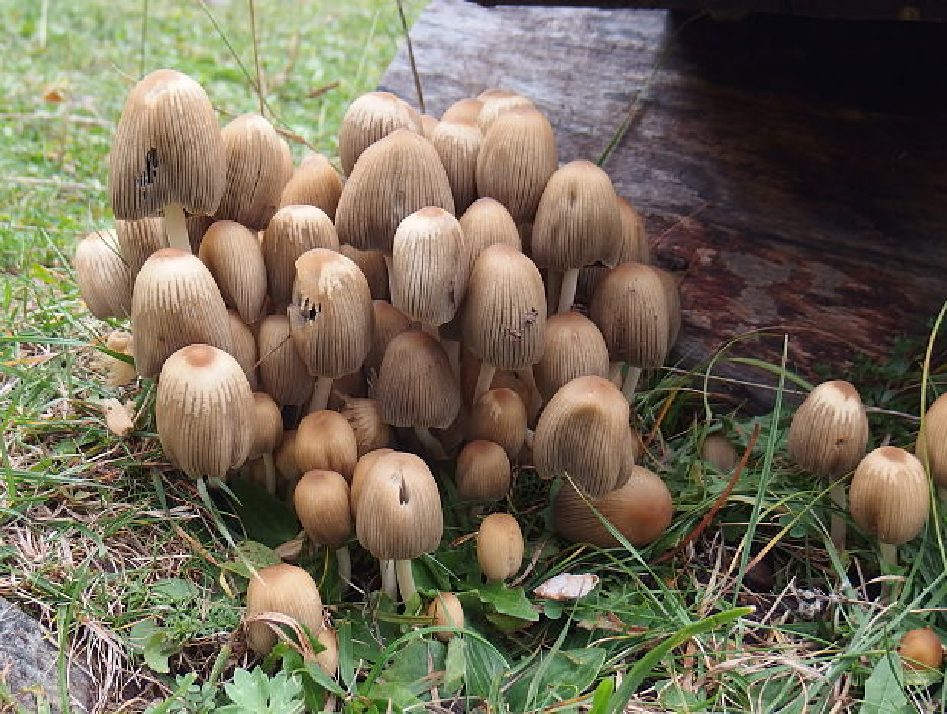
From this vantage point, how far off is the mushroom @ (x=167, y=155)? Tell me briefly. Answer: 37.9 centimetres from the camera.
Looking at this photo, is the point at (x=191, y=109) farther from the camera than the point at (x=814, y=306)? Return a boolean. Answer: false
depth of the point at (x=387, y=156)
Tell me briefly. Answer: Around 39.6 centimetres.
